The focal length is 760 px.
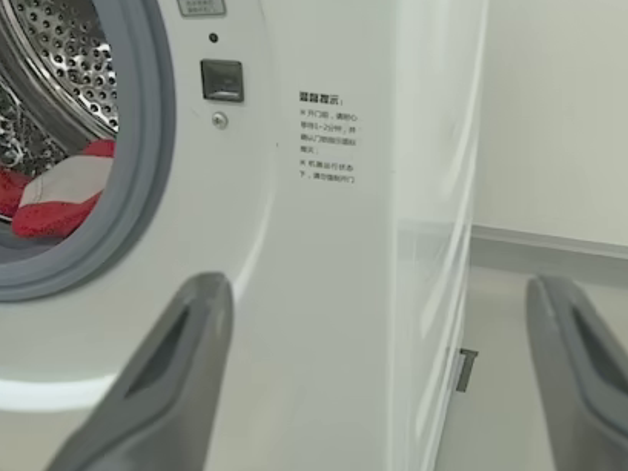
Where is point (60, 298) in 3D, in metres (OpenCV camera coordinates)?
(-0.164, 0.041, 0.489)

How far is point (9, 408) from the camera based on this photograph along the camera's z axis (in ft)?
1.697

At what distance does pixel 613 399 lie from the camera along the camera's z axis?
90mm

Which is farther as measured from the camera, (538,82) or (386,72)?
(538,82)

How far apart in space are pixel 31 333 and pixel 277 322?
0.188 m

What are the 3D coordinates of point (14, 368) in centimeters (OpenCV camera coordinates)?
(-20.9, 9.3, 52.5)

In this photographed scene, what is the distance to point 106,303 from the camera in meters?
0.479

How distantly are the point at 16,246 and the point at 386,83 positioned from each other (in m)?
0.318

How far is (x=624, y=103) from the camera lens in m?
0.926

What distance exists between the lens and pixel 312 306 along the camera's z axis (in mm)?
413

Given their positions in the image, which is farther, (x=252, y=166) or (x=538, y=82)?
(x=538, y=82)

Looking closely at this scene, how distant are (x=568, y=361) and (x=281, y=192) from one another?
0.973ft

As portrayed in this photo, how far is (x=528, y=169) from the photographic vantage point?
39.35 inches

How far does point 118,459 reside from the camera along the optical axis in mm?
77

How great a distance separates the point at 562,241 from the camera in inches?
40.78

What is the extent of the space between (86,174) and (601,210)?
70.5 cm

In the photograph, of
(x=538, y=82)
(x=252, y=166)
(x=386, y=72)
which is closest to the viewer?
(x=386, y=72)

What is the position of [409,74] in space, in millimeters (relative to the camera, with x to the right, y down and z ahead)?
(45, -77, 365)

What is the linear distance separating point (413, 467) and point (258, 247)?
0.251 m

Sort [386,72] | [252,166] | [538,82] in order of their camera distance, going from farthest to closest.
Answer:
[538,82] → [252,166] → [386,72]

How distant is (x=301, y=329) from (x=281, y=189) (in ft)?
0.279

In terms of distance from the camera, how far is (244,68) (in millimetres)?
385

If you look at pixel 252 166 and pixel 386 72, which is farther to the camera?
pixel 252 166
